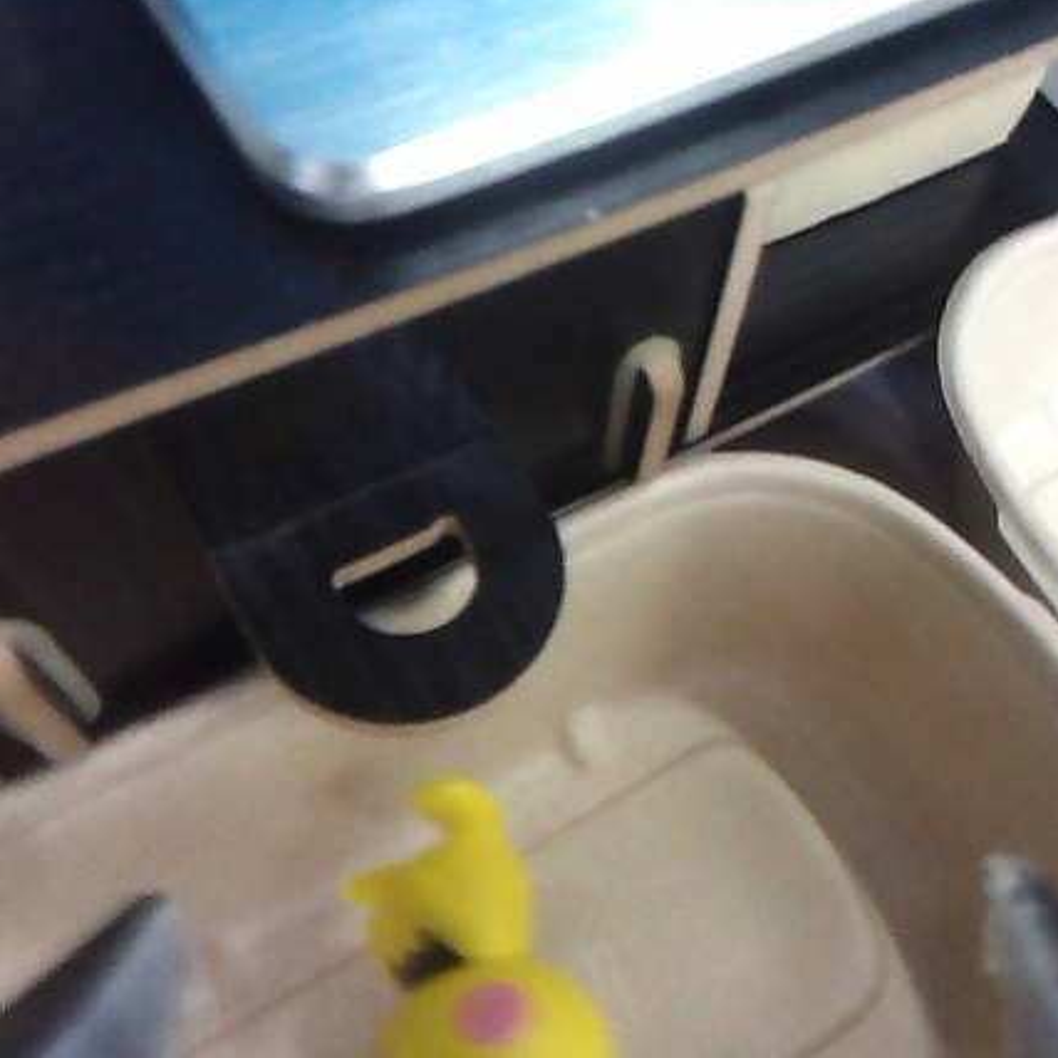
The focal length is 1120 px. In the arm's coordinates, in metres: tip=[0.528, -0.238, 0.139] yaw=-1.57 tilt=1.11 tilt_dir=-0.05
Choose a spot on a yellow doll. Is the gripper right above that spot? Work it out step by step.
Yellow doll: pixel (472, 960)
Spot straight below the gripper: (566, 1026)
Error right in the picture ≈ -0.013 m
Error up in the picture ≈ 0.008 m
Picture right, in the arm's axes = (cos(yaw), sin(yaw)) = (cos(-1.57), sin(-1.57)) = (0.001, -1.000)
Picture up, in the arm's axes = (-sin(yaw), cos(yaw)) = (1.000, 0.001)
Move = error right * picture right + error up * picture up = -0.013 * (0.001, -1.000) + 0.008 * (1.000, 0.001) = (0.008, 0.013) m
Target = tip + move = (0.528, -0.238) + (0.008, 0.013) = (0.536, -0.225) m
Distance to move = sqrt(0.008^2 + 0.013^2) = 0.015 m
Lined up (within 0.02 m)? 0.015 < 0.02, so yes
